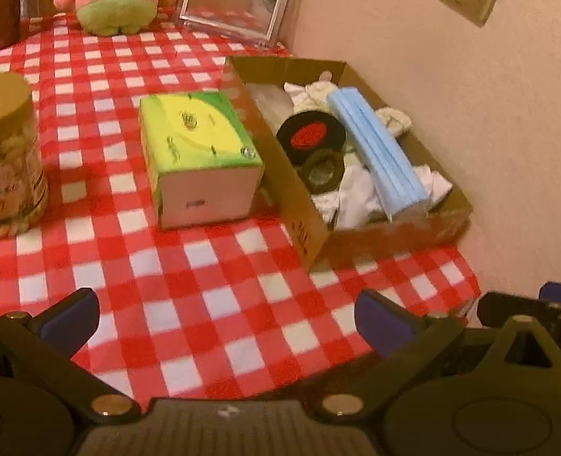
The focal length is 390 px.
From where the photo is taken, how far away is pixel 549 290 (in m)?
0.220

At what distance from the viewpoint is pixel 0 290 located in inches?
11.10

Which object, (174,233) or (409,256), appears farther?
(409,256)

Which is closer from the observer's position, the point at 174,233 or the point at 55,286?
the point at 55,286

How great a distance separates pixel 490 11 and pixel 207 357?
46.6 centimetres

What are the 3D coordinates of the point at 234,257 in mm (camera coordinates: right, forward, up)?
(-44, 377, -28)

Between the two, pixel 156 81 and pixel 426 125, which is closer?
pixel 426 125

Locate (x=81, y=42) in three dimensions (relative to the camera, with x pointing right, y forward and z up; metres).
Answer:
(-0.349, 0.581, 0.330)

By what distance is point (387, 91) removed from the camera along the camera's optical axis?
1.791 ft

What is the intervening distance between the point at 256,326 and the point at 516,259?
12.07 inches

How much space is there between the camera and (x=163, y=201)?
1.126 ft

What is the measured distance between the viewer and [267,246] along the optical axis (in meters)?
0.396

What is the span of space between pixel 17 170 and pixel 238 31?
0.549 m

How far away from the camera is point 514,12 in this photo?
13.09 inches

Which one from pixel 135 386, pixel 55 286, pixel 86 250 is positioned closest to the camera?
pixel 135 386

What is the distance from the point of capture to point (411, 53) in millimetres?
485

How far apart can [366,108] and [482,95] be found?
5.74 inches

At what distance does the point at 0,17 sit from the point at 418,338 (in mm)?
753

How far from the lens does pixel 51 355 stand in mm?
71

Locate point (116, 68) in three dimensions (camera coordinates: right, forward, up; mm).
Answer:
(-257, 549, 253)

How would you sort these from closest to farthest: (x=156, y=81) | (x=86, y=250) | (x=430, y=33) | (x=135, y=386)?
(x=135, y=386) → (x=86, y=250) → (x=430, y=33) → (x=156, y=81)

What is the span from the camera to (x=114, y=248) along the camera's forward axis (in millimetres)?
346

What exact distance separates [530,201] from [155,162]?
393 mm
